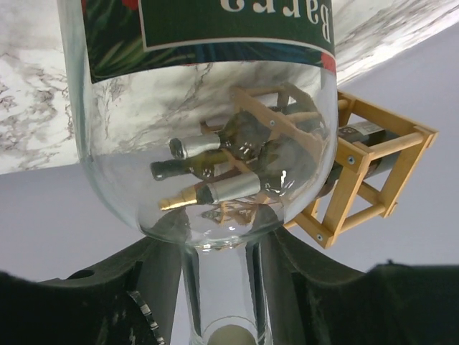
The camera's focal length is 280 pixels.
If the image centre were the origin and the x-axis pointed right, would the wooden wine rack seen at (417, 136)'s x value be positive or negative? positive
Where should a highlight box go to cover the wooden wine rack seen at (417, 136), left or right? right
